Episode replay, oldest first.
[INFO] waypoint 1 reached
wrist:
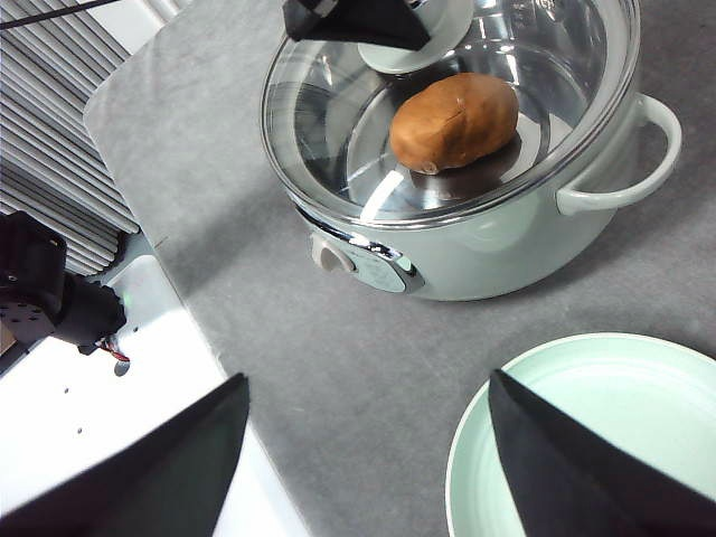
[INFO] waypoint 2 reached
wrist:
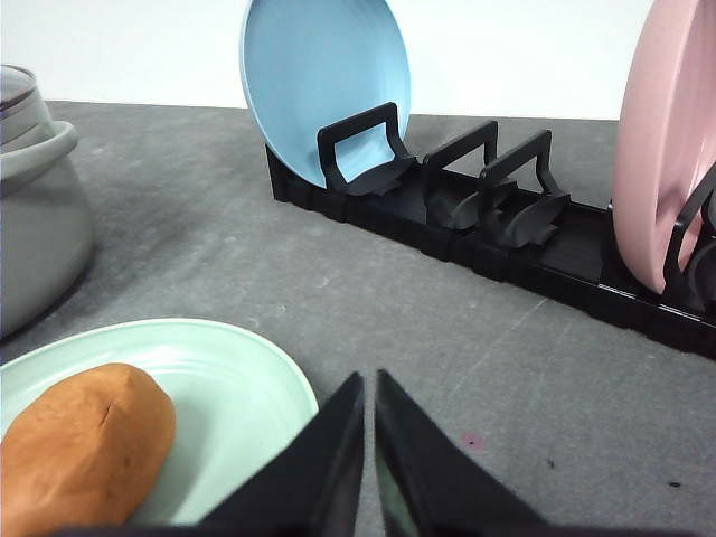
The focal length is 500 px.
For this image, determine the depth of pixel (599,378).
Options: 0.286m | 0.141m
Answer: 0.286m
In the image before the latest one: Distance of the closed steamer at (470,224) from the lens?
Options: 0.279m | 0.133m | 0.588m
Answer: 0.279m
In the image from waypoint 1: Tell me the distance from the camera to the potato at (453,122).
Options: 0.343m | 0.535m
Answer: 0.343m
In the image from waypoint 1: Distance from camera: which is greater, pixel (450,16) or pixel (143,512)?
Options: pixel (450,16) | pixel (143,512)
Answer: pixel (450,16)
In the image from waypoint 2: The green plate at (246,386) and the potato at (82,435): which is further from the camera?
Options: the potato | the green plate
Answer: the green plate
